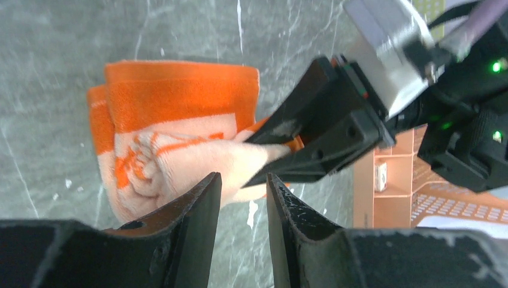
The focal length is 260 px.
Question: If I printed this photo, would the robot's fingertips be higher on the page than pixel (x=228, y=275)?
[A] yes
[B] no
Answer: A

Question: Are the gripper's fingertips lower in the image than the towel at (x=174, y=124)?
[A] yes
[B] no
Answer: A

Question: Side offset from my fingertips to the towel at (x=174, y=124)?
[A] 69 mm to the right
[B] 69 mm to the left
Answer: B

